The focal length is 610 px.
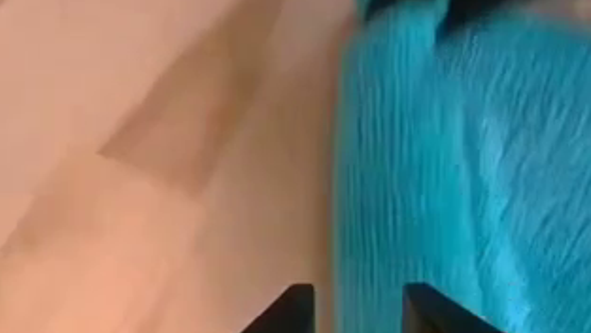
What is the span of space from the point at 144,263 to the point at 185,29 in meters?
0.079

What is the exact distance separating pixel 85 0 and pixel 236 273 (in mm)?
100

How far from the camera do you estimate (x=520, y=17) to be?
0.215 meters

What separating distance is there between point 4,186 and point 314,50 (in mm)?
102

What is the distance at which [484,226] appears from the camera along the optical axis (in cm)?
18.0

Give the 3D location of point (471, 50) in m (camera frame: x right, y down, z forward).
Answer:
(0.059, -0.039, 0.208)

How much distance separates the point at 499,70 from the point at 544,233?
0.058 metres

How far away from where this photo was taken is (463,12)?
0.640 feet

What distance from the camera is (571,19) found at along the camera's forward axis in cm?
21.9

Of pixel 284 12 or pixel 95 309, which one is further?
pixel 284 12

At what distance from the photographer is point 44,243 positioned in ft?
0.510

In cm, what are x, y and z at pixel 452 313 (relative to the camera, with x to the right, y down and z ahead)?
(2.3, 2.2, 8.9)

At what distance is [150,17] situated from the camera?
196 mm

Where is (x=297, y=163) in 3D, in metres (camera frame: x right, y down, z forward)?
(0.001, -0.001, 0.182)

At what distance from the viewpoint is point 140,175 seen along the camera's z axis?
17.0cm

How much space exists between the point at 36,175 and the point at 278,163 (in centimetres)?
6.6

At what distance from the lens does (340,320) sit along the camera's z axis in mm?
161

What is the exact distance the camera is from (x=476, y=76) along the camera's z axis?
0.205m

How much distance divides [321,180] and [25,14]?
10.3cm
